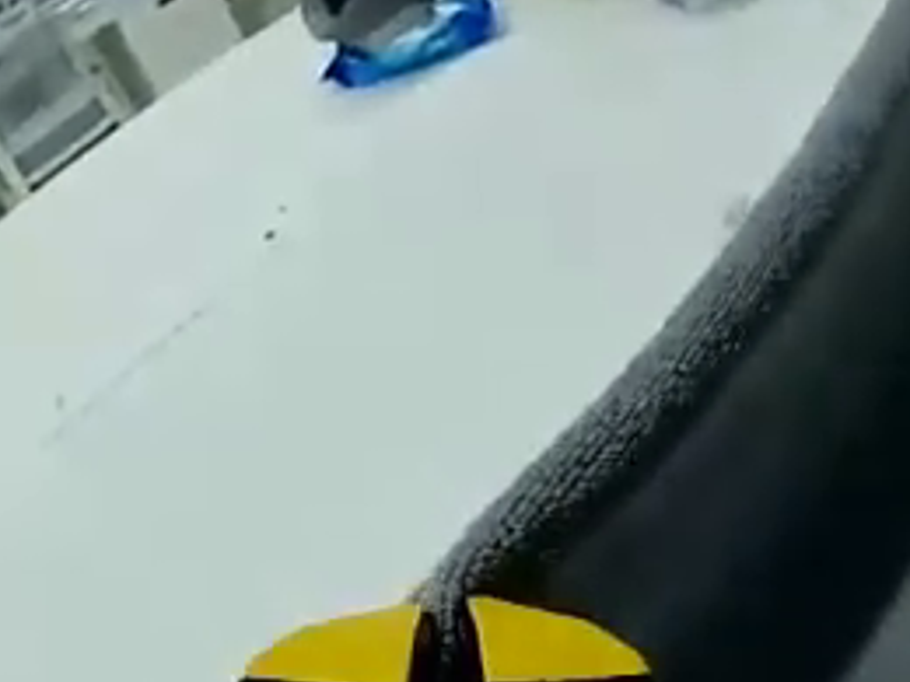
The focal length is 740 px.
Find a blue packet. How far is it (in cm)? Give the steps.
Pixel: (463, 26)
Edge pixels: (337, 82), (490, 5)
Span in pixels = sqrt((490 - 337)^2 + (82 - 5)^2) = 171 px
Real span ≈ 16.6 cm
Distance from the camera = focal length * real span / span in pixels = 740 * 16.6 / 171 = 71.8 cm
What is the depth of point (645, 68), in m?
0.529
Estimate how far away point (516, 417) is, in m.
0.318
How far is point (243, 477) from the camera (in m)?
0.349
